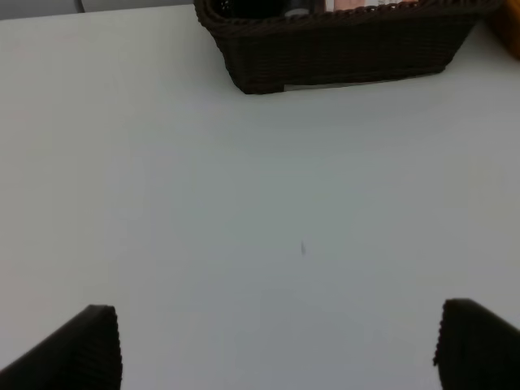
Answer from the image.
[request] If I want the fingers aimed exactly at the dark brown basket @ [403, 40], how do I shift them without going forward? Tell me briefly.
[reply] It needs 5.3 inches right and 1.1 inches up.
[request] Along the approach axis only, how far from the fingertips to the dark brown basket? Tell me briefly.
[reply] It's 15.8 inches.
